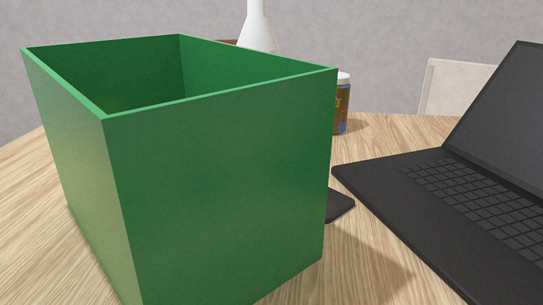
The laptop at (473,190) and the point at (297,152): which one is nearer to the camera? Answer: the point at (297,152)
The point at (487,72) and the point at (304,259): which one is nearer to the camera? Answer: the point at (304,259)
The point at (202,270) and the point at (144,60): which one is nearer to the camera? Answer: the point at (202,270)
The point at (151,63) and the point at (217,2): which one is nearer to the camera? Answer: the point at (151,63)
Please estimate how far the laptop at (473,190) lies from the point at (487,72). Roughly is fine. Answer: approximately 1215 millimeters
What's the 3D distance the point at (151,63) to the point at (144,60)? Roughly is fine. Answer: approximately 10 millimeters
